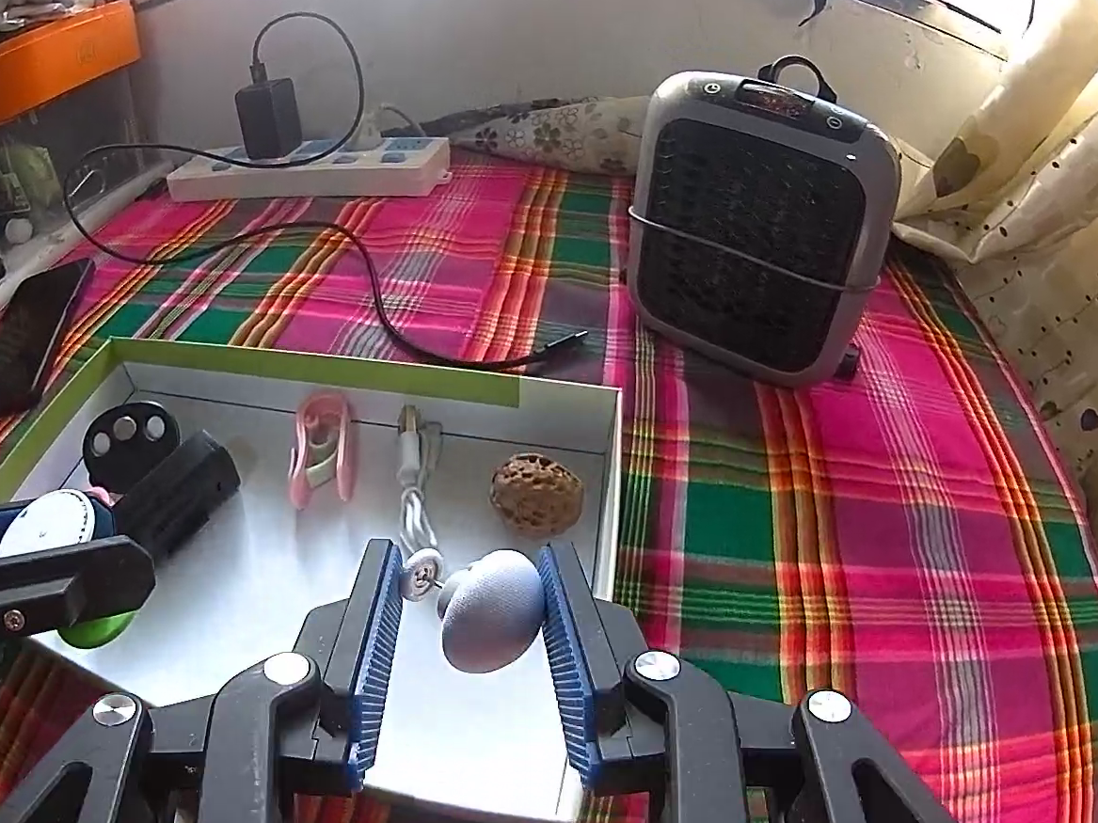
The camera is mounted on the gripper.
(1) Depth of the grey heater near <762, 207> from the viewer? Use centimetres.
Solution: 20.2
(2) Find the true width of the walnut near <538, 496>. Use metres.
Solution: 0.031
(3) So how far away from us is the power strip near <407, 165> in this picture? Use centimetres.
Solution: 40.5
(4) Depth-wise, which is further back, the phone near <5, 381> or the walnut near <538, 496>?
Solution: phone
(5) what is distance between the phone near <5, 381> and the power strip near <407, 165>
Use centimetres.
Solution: 32.0
